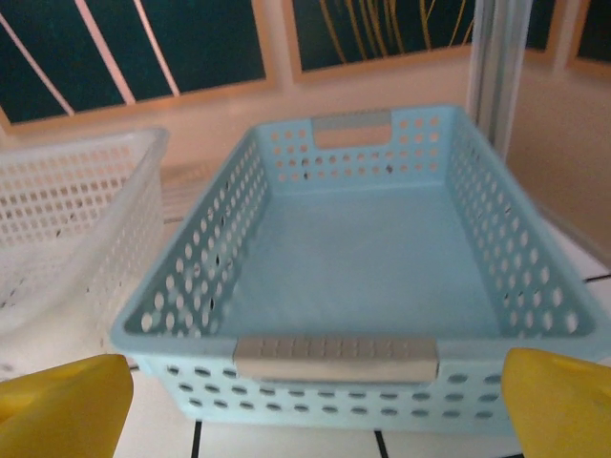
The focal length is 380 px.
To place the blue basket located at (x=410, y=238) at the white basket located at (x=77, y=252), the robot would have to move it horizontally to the left in the image.
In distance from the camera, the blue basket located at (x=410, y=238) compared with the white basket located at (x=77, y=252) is farther.
